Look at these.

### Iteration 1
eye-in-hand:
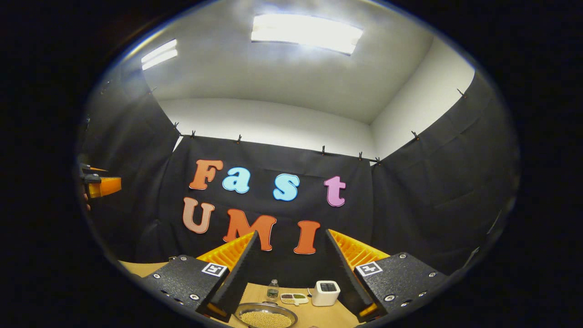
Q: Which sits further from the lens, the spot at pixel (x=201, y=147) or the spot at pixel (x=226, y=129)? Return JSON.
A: {"estimate": "spot at pixel (x=226, y=129)"}

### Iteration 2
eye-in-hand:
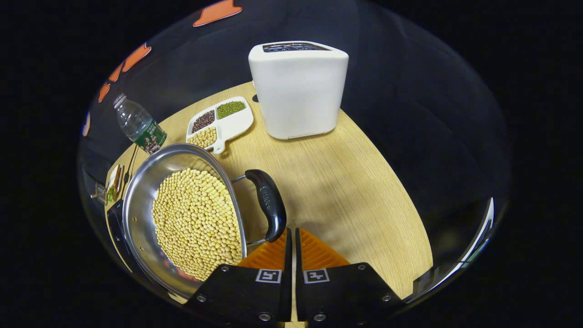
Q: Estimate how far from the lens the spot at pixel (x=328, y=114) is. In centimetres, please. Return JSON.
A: {"estimate_cm": 19.1}
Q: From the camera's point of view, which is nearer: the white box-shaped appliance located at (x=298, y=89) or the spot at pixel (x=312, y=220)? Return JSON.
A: {"estimate": "white box-shaped appliance located at (x=298, y=89)"}

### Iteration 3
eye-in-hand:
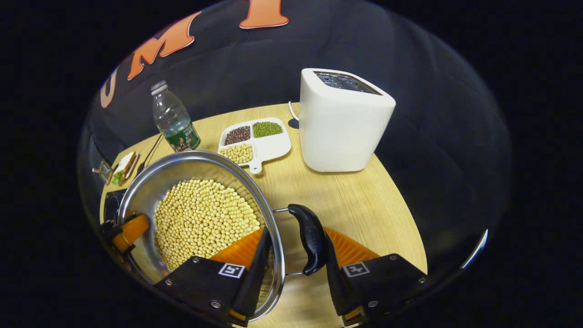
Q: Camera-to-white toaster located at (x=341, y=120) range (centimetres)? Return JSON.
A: {"estimate_cm": 15.9}
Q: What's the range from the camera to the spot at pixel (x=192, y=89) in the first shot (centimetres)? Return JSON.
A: {"estimate_cm": 177.3}
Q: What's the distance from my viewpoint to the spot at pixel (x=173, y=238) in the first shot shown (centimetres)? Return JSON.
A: {"estimate_cm": 83.4}
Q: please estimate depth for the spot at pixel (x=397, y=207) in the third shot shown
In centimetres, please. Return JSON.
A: {"estimate_cm": 19.9}
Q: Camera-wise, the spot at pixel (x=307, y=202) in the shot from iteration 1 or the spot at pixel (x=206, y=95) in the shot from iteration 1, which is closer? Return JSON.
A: {"estimate": "spot at pixel (x=307, y=202) in the shot from iteration 1"}
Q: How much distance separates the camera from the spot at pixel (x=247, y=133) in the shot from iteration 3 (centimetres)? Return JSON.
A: {"estimate_cm": 33.0}
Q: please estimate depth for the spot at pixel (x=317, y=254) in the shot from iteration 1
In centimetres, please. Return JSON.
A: {"estimate_cm": 87.7}
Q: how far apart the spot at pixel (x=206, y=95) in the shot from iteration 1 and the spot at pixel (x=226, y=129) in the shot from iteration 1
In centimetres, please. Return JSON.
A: {"estimate_cm": 106.9}
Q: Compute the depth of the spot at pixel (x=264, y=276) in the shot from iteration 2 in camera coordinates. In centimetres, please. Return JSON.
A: {"estimate_cm": 6.4}
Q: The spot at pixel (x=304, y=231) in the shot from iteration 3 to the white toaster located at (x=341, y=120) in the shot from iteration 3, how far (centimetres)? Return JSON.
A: {"estimate_cm": 14.3}
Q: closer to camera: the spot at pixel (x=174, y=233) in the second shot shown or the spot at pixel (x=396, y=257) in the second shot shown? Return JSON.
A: {"estimate": "spot at pixel (x=396, y=257) in the second shot shown"}
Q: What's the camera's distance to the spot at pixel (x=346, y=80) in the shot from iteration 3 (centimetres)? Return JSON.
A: {"estimate_cm": 22.0}
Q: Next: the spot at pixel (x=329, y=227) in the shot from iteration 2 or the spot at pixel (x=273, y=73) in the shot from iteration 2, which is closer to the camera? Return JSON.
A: {"estimate": "spot at pixel (x=273, y=73) in the shot from iteration 2"}
